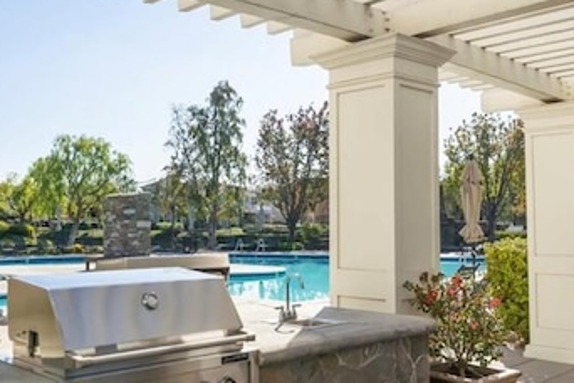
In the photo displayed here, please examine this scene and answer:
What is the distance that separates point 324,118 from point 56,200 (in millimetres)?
11719

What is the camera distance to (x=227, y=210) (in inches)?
1078

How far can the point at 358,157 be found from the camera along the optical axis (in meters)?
4.84

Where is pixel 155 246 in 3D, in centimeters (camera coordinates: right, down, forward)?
(-536, 221, 2629)

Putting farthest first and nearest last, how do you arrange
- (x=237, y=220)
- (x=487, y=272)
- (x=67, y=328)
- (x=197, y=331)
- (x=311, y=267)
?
(x=237, y=220) > (x=311, y=267) > (x=487, y=272) > (x=197, y=331) > (x=67, y=328)

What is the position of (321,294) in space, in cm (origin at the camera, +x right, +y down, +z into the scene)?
(69, 218, 1424)

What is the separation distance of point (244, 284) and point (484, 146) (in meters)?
11.6

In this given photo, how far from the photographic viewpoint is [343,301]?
4.88 meters

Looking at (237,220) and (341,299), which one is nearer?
(341,299)

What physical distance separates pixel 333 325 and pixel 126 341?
1.61 meters

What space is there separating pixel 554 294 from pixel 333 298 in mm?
3486

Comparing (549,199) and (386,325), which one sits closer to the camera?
(386,325)

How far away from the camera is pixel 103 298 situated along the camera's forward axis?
2.48 m

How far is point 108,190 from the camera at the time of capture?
90.6 feet

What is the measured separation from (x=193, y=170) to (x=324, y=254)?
270 inches

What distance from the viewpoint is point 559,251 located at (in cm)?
739

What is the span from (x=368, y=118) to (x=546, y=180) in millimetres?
3544

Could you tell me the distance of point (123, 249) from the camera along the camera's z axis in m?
8.87

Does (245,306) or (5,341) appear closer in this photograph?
(5,341)

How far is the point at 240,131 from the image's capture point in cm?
2755

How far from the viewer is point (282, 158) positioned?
27195 mm

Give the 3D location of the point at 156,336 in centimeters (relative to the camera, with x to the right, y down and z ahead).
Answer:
(-52, 58, 260)

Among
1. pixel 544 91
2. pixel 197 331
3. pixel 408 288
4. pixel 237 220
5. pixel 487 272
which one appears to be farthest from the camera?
pixel 237 220
